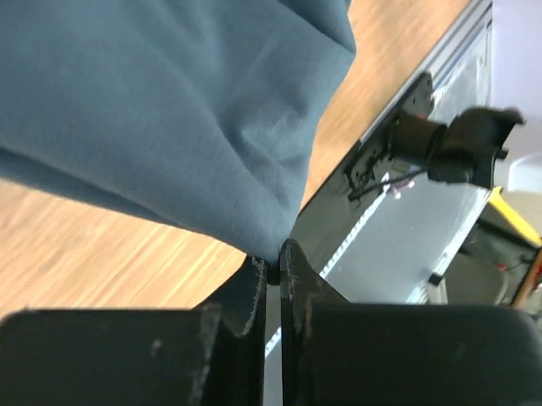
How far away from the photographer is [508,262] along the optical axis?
2.58 meters

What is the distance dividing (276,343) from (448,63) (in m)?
0.59

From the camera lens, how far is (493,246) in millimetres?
2661

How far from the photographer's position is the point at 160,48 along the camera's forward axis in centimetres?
23.1

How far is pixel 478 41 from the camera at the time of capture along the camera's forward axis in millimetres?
609

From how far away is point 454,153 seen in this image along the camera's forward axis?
42.0 centimetres

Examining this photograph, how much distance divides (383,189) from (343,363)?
21.42 inches

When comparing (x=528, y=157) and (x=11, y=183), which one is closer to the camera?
(x=11, y=183)

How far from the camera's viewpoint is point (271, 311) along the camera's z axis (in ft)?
0.28

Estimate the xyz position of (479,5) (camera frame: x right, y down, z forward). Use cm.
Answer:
(32.4, -30.6, 57.2)

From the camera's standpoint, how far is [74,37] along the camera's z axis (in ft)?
0.65

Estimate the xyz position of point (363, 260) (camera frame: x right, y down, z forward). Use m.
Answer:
(0.141, 0.088, 0.582)

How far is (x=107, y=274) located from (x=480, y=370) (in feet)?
0.99

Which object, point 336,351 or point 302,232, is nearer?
point 336,351

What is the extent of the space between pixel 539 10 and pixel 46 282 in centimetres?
72.5

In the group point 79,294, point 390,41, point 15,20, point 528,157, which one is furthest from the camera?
point 390,41

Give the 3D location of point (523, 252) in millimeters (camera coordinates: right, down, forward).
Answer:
(1757, 347, 2584)

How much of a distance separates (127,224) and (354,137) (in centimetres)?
28.6

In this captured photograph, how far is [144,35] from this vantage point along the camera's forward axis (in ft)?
0.74

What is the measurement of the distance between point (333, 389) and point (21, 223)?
26.2 centimetres

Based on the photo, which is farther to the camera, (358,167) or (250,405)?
(358,167)

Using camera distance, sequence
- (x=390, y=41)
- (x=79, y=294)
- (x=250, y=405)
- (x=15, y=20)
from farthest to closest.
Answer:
1. (x=390, y=41)
2. (x=79, y=294)
3. (x=15, y=20)
4. (x=250, y=405)

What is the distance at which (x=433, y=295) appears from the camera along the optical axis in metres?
0.85
